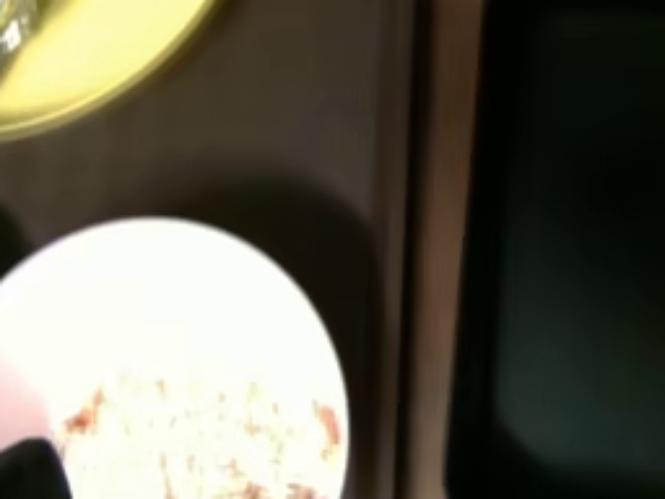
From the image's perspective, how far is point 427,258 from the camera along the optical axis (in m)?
0.279

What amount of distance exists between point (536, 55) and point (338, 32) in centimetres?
7.0

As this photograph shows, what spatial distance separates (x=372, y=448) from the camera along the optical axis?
0.271m

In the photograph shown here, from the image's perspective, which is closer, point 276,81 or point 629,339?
point 629,339

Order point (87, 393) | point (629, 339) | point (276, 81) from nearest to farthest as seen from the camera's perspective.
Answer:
point (629, 339) → point (87, 393) → point (276, 81)

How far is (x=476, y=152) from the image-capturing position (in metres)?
0.258

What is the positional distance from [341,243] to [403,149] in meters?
0.038

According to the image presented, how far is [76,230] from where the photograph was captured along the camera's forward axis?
0.308 m

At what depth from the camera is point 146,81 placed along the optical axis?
0.309 m

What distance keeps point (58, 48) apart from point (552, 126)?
0.591 ft

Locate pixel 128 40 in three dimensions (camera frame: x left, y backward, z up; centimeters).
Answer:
(7.2, -31.3, 7.5)

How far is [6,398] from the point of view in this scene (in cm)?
27.1

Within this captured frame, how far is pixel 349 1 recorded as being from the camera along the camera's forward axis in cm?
30.0

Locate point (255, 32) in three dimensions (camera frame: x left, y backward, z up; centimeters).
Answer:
(2.6, -30.6, 7.8)

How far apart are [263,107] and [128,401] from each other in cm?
10.6

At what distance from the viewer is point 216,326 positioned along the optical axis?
27.4 centimetres

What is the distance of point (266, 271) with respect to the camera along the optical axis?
244 mm

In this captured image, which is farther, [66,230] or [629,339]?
[66,230]

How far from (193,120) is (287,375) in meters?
0.098

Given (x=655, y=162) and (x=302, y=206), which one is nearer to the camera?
(x=655, y=162)

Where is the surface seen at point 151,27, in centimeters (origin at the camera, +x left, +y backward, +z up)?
(6.3, -31.2, 8.0)

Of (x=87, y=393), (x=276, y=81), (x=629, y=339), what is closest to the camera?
(x=629, y=339)

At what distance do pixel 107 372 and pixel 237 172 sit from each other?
0.077 m
